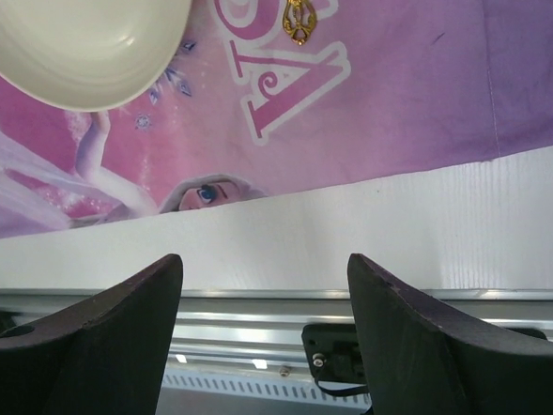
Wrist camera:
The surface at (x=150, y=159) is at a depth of 301 mm.
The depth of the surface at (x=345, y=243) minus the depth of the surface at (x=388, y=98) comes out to 64 mm.
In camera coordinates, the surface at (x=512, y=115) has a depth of 219 mm.
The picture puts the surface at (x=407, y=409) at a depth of 86 mm.
